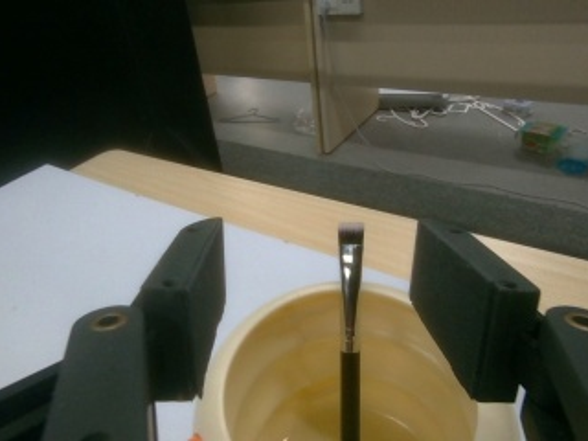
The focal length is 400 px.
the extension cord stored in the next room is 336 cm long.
Which is nearer in depth, the spot at pixel (230, 109) or the spot at pixel (576, 162)?
The spot at pixel (576, 162)
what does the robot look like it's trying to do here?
grab the upright tool between its jaws
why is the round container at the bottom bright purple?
it isn't purple, it's cream
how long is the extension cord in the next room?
it's 336 cm long.
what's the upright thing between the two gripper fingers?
a small flat-tipped brush
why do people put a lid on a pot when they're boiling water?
it traps the heat so the water boils faster.
